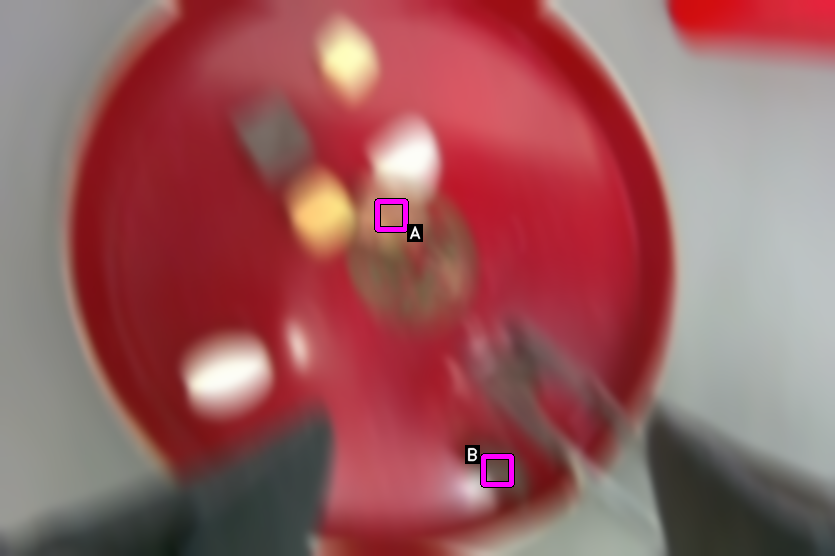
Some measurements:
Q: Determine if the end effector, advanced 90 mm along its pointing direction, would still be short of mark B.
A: no
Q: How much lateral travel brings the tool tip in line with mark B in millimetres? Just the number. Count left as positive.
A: -6
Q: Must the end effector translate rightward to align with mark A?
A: no
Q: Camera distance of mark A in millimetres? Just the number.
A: 294
